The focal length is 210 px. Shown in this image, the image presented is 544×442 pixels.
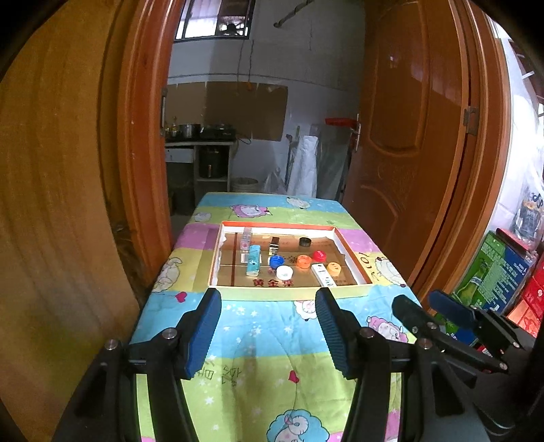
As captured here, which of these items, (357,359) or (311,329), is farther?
(311,329)

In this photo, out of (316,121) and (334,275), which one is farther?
(316,121)

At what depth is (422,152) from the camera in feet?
1.96

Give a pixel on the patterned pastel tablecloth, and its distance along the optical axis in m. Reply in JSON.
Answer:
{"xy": [265, 343], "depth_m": 0.275}

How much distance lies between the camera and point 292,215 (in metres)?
0.66

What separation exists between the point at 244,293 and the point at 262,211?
375mm

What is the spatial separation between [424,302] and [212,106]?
2435mm

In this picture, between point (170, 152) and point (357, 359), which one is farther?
point (170, 152)

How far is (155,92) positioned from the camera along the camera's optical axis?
0.820 ft

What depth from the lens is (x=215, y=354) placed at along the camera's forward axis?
24.7 centimetres

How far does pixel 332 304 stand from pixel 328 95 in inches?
101.13

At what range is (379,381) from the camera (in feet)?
0.16

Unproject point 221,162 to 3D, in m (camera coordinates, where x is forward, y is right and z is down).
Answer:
(1.838, -0.451, -0.700)

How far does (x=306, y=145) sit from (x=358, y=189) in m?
0.63

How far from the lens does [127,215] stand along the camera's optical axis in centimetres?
28.7

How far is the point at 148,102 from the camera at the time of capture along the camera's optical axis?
0.813 feet

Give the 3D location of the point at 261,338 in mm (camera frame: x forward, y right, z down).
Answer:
(283, -12, 148)

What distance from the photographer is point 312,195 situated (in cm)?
174.8
